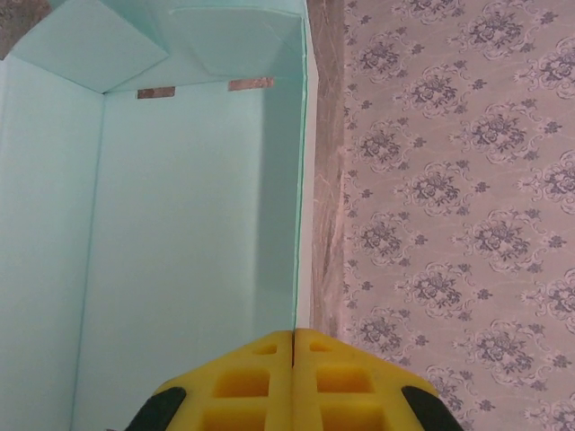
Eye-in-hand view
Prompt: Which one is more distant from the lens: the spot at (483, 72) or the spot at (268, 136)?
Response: Of the spot at (483, 72) and the spot at (268, 136), the one sitting further away is the spot at (483, 72).

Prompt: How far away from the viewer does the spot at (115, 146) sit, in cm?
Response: The spot at (115, 146) appears at a camera distance of 15.6 centimetres.

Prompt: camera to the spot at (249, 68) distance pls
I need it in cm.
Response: The picture puts the spot at (249, 68) at a depth of 13.7 centimetres.

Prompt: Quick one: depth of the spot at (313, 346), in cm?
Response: The spot at (313, 346) is at a depth of 8.2 centimetres.

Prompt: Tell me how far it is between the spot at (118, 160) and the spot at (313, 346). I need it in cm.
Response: Straight-line distance, the spot at (118, 160) to the spot at (313, 346): 12.2 centimetres.

